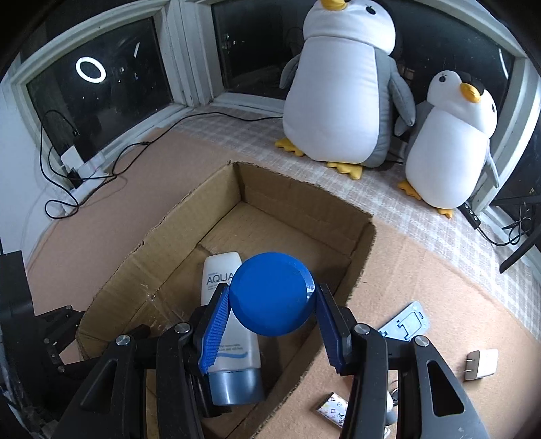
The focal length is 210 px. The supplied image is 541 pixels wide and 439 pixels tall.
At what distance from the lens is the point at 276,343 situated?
0.547ft

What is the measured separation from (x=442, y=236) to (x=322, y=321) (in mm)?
254

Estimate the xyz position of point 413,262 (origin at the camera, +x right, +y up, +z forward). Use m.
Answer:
(0.167, -0.033, 0.203)

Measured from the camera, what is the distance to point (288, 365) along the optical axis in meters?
0.151

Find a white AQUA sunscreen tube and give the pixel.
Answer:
(220, 280)

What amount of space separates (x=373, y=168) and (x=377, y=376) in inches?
12.74

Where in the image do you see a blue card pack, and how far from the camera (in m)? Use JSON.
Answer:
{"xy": [404, 324], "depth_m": 0.162}

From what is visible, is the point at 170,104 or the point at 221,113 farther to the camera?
the point at 170,104

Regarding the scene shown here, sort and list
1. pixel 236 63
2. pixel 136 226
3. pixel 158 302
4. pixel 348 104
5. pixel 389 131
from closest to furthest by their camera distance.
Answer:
pixel 158 302 → pixel 348 104 → pixel 389 131 → pixel 136 226 → pixel 236 63

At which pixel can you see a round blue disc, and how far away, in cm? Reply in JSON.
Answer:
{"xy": [272, 294], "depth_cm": 10.3}

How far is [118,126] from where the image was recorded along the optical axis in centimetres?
38.0

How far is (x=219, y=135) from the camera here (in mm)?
375

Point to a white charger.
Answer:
[480,365]

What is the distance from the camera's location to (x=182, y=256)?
0.215 meters

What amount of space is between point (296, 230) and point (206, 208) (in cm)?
10.1

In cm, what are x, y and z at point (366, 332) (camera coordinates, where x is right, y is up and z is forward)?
(3.7, -3.8, 6.9)

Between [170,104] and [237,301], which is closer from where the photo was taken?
[237,301]

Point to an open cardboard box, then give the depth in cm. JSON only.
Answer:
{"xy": [189, 220], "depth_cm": 20.4}

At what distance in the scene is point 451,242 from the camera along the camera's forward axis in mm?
215

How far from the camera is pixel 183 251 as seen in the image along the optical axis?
0.701ft

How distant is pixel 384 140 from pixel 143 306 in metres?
0.369

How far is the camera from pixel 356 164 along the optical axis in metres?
0.290
